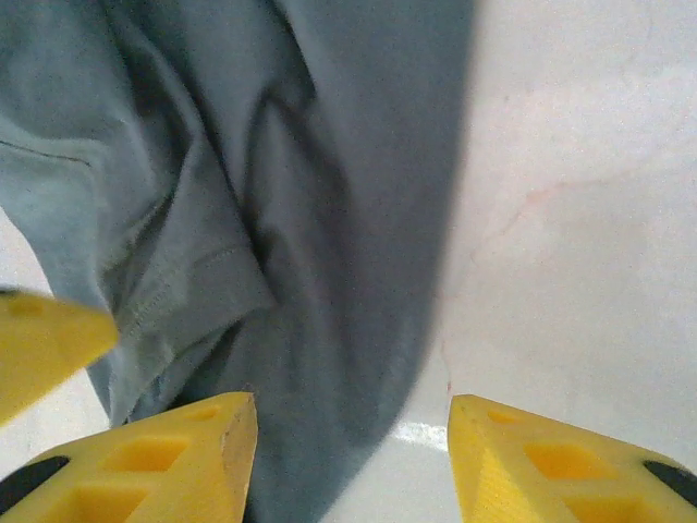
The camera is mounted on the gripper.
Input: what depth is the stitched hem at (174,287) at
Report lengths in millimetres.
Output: 170 millimetres
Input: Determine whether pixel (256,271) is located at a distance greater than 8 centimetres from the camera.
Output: yes
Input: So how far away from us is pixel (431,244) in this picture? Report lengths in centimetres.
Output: 16.0 centimetres
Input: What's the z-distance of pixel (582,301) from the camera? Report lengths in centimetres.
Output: 13.8 centimetres
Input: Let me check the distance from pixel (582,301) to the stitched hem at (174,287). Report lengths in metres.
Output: 0.149 metres
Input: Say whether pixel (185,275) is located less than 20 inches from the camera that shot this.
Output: yes
